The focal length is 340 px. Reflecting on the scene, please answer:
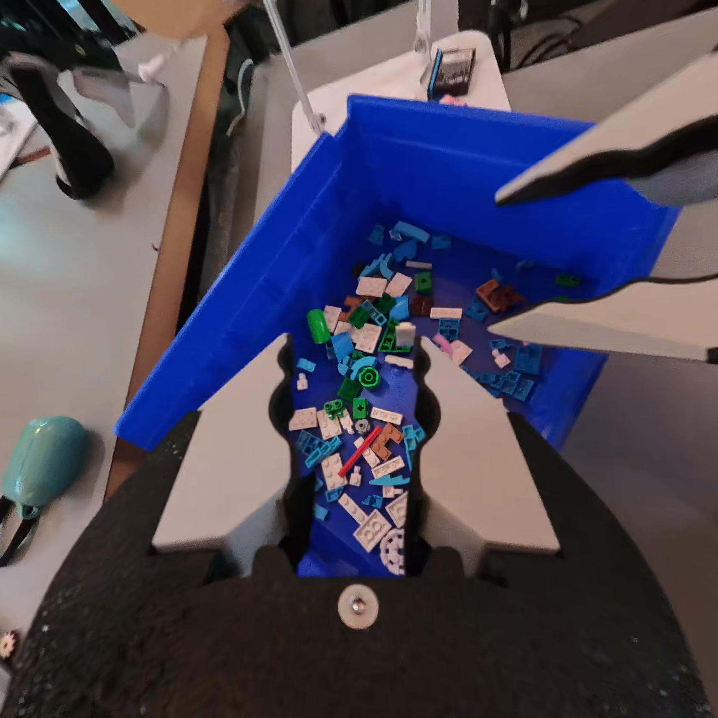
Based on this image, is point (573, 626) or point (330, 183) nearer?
point (573, 626)

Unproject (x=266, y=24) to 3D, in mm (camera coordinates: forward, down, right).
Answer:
(1640, -1563, -435)

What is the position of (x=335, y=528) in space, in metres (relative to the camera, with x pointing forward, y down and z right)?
(0.242, 0.125, -0.017)

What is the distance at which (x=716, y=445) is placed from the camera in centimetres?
20.2

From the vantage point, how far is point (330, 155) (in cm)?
25.0

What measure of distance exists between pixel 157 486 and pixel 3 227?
1.724 feet

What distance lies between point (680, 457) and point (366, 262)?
264mm

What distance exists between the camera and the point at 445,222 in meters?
0.29

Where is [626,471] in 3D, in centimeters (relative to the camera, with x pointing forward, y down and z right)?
(21.0, 7.1, 16.7)

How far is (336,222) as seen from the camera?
0.28 metres

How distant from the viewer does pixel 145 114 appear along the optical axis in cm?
38.3

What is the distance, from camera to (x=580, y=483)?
7.3 centimetres

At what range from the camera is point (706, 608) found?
17.8 cm

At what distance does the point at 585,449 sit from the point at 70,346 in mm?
406

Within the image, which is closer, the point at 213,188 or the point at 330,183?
the point at 330,183

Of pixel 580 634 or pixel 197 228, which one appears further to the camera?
pixel 197 228

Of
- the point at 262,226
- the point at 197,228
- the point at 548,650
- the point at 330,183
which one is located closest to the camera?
the point at 548,650

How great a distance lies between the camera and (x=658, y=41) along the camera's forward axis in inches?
12.28

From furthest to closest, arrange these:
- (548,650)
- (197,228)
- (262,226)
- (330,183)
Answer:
(197,228), (330,183), (262,226), (548,650)

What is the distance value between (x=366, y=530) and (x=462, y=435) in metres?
0.18

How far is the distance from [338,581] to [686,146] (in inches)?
6.00

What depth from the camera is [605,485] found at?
0.21m

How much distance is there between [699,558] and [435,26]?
553 mm
